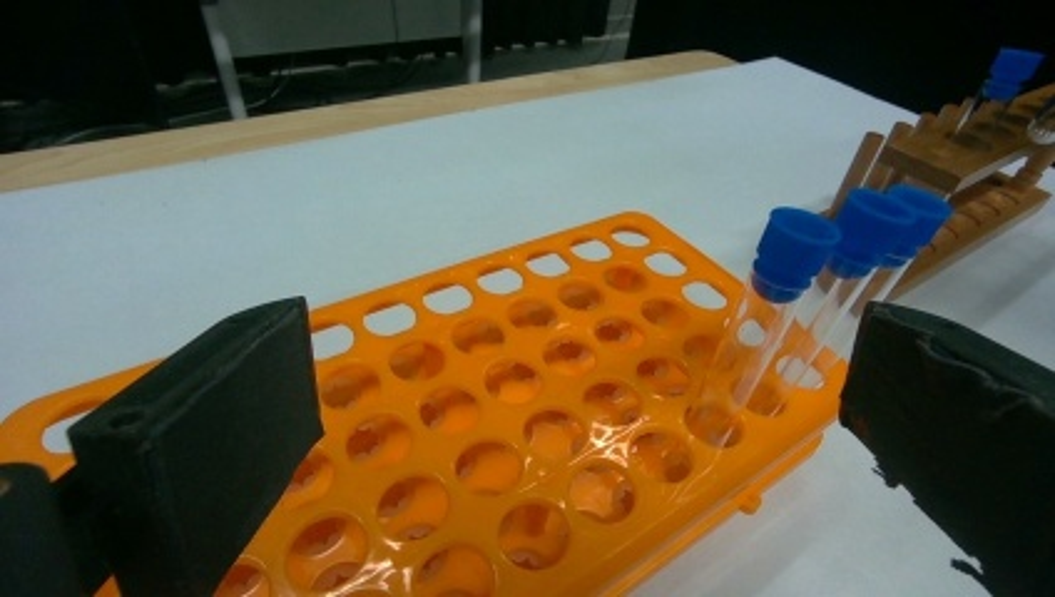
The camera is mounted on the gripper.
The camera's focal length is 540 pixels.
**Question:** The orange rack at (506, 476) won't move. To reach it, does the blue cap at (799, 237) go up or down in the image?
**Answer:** down

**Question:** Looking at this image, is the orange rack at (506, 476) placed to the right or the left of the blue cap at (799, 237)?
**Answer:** left

